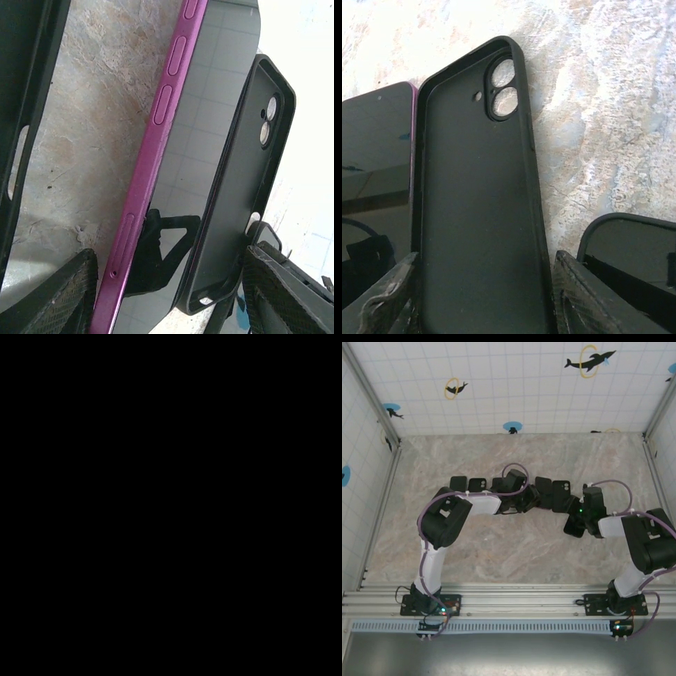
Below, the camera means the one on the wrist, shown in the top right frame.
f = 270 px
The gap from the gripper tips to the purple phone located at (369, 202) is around 10.8 centimetres.
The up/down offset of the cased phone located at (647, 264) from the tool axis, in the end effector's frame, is 0.5 centimetres up.
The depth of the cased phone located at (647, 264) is 8.9 centimetres.
